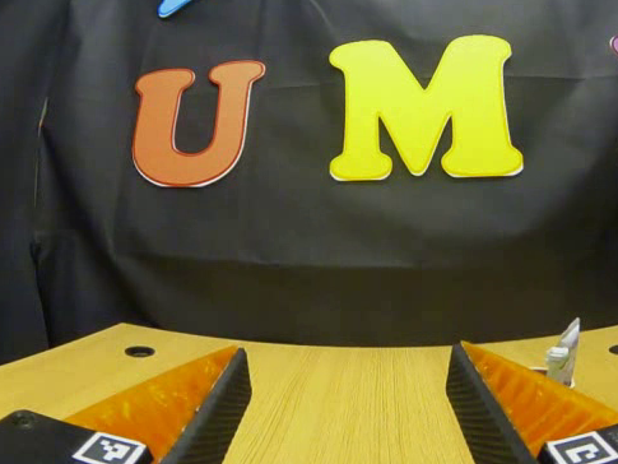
Checking: how far is point (x=386, y=304) from point (x=530, y=167)? (Unit: cm) No need to be exact. Don't use digits.
thirty-six centimetres
Please tell me the depth of point (x=604, y=167) as seen from the camera. (Unit: cm) No need to be exact. Don't use digits.
fifty-eight centimetres
Please determine how far apart point (x=571, y=52) and point (x=376, y=236) are. (Unit: cm) No need to be exact. Don't use digits.
fifty-five centimetres
How far is point (x=571, y=52) from me, looking through this camera? (Unit: cm) No need to be exact. Don't use digits.
fifty-eight centimetres
For this image, is point (x=474, y=255) less than 30 centimetres away from the camera? Write 1 for yes and 0 for no.
0
Check which of point (x=263, y=444) and point (x=530, y=167) is farther from the camera.
point (x=530, y=167)
For this image, determine the depth of point (x=386, y=304). (Unit: cm) No need to be exact. Don't use digits.
sixty-eight centimetres
please estimate depth for point (x=376, y=236)
(Unit: cm) No need to be exact. Don't use digits.
sixty-eight centimetres
